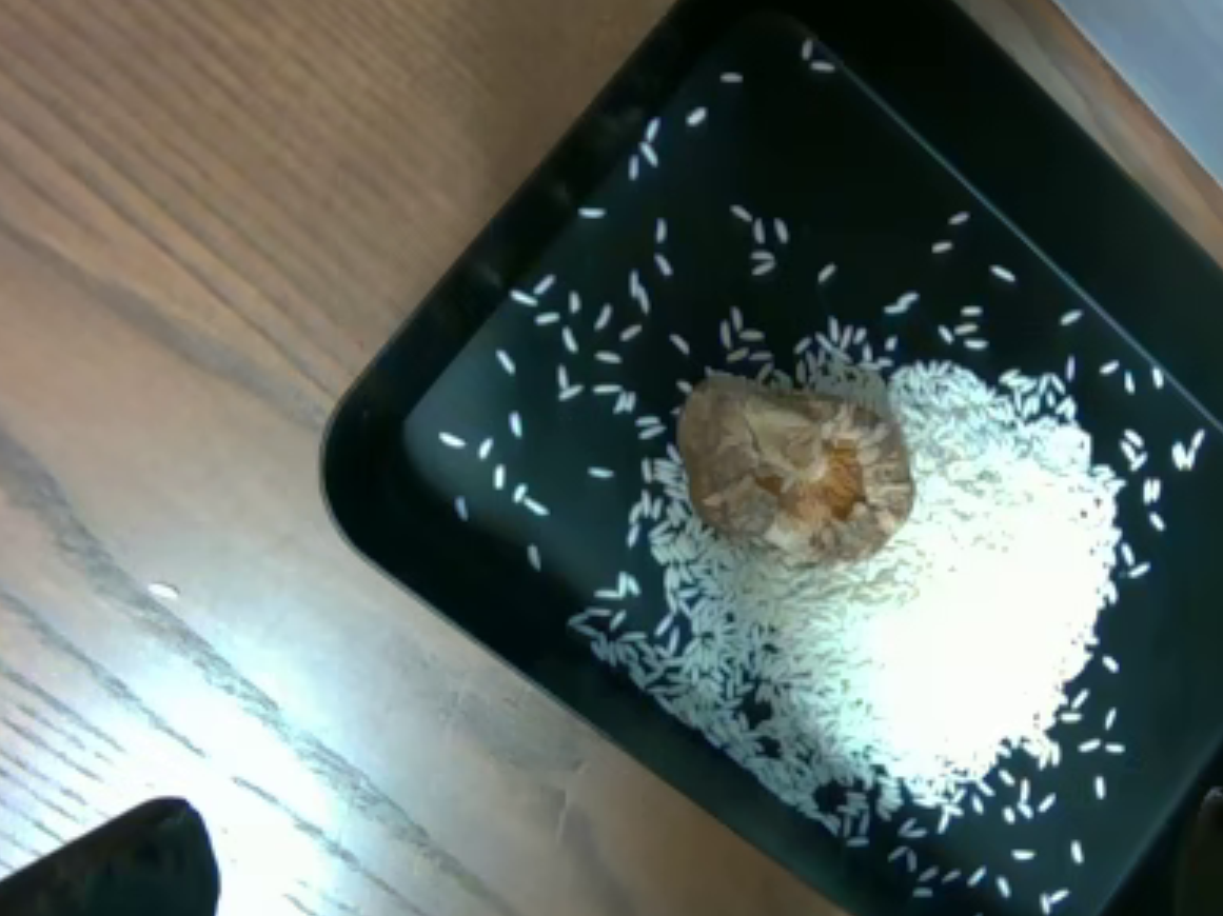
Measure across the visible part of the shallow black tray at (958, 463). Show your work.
Actual size ≈ 19.4 cm
Edge pixels: (700, 799), (1155, 209)
Apparent size = √((1155 − 700)² + (799 − 209)²) = 745 px
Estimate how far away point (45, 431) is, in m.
0.242
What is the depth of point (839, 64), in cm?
27.6
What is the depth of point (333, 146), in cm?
25.3
